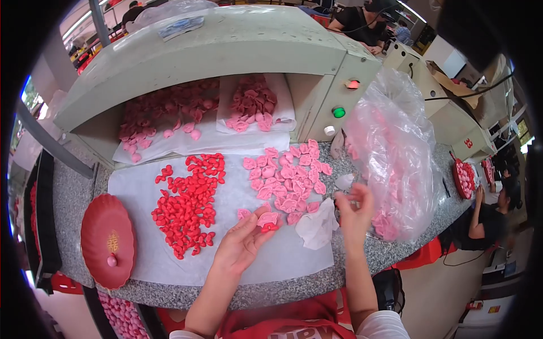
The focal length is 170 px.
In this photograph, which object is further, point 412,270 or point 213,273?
point 412,270

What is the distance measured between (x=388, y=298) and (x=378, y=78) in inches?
31.24

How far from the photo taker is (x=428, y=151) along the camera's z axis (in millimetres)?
287

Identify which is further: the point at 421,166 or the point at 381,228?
the point at 381,228

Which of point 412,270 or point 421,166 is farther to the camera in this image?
point 412,270

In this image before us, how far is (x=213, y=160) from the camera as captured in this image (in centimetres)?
40.0

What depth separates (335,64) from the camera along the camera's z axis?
0.223m

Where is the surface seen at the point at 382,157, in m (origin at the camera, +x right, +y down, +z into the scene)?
(0.236, -0.057, 0.321)

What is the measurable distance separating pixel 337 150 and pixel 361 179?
110 millimetres

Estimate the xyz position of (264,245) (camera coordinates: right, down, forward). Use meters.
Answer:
(-0.020, 0.135, 0.358)

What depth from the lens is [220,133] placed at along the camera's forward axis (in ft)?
1.354

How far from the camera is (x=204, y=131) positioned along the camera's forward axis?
0.412 m

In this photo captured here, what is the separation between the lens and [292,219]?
14.75 inches

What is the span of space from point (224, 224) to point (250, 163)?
15.5 centimetres

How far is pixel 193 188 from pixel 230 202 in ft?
0.290

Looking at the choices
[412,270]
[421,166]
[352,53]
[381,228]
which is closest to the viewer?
[352,53]

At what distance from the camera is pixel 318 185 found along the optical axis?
407mm

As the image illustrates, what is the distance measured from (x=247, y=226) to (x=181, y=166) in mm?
244

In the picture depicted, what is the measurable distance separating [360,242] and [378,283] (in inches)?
17.39

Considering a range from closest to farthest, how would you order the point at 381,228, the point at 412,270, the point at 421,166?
1. the point at 421,166
2. the point at 381,228
3. the point at 412,270

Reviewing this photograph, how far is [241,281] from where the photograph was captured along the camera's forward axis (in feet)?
1.074

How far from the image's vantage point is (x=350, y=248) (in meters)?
0.287

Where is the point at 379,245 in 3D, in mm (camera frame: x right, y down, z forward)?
(285, 168, 385)
